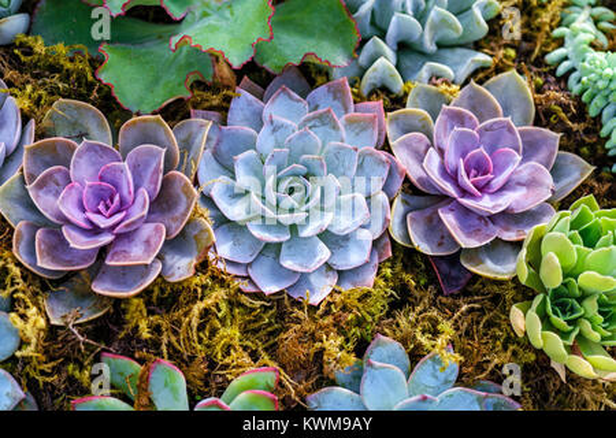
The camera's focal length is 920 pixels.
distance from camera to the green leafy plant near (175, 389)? approximately 451mm
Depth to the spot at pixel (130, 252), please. approximately 457mm
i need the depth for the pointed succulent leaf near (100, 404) approximately 443mm
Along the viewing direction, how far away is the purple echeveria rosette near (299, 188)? approximately 490mm
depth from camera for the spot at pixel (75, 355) approximately 463mm
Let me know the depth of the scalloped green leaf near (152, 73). approximately 507mm
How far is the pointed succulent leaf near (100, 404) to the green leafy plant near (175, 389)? approximately 36mm
